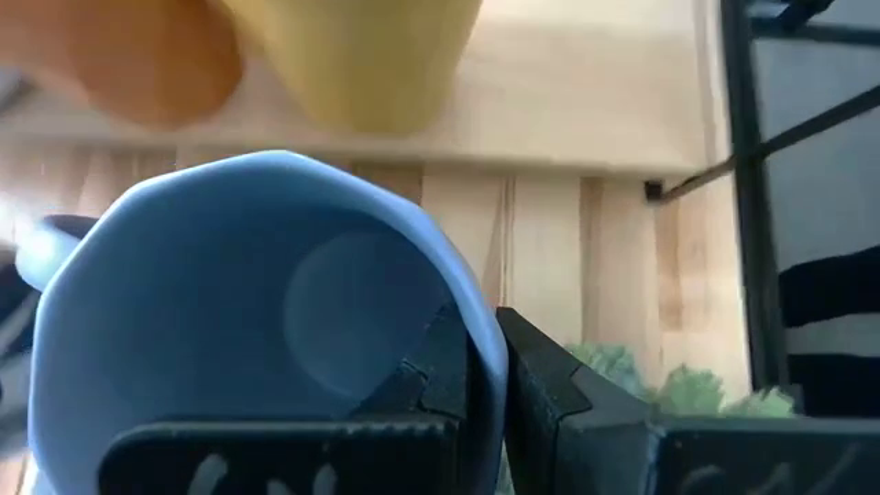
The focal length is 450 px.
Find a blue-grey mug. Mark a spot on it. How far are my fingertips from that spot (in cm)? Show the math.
Where the fingertips would meet: pixel (484, 329), depth ~ 11.0 cm
Blue-grey mug: pixel (249, 303), depth ~ 12.4 cm
Forward = object depth - fingertip depth = 12.4 - 11.0 = 1.4 cm
Right of the fingertips ~ -6.4 cm
Down from the fingertips ~ -0.5 cm
Distance = sqrt(forward**2 + right**2 + down**2) = sqrt(1.4**2 + (-6.4)**2 + (-0.5)**2) = 6.6 cm
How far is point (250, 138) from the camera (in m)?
0.197
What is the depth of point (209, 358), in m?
0.114
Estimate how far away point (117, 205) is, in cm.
7.9
